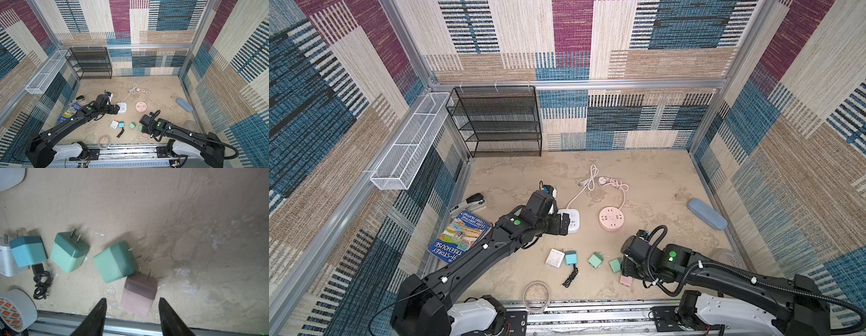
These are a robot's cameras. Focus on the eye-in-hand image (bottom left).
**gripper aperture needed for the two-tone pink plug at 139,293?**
3.8 cm

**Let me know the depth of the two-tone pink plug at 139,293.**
11.2 cm

